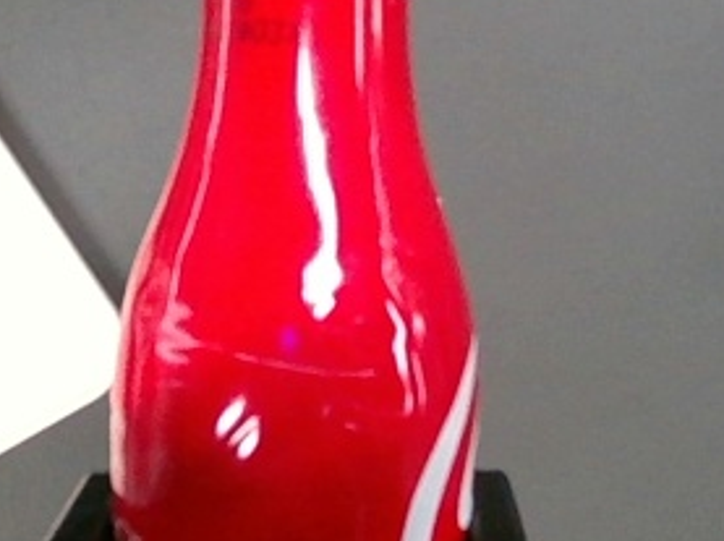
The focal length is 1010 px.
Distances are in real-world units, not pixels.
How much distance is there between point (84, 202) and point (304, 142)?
383 millimetres

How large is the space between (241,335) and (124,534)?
0.04 m

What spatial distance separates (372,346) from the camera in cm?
12.2

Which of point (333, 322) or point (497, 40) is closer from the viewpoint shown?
point (333, 322)

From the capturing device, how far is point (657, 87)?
0.47 m

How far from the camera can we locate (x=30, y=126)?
470 mm

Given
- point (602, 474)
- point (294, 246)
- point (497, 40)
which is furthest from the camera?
point (602, 474)

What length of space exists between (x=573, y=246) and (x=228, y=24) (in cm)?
39.2

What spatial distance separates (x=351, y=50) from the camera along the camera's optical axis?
0.12m

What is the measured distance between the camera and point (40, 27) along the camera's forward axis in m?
0.46

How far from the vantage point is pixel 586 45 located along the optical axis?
0.47m

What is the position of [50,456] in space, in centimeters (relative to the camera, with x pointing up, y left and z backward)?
(-9.3, 15.8, -51.8)

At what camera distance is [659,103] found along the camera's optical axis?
47.4cm

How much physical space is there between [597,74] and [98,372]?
0.28 meters

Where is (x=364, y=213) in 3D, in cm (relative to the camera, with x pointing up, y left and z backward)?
(0.7, 0.0, -12.2)

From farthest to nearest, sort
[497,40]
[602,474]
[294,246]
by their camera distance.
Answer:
[602,474], [497,40], [294,246]

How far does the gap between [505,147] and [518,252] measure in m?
0.05

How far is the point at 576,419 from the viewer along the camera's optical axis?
0.52 meters

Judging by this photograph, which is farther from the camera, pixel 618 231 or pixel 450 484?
pixel 618 231

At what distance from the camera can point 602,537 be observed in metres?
0.54

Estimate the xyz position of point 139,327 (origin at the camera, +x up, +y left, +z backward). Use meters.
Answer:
(-0.007, 0.028, -0.128)

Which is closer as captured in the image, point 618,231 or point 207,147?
point 207,147
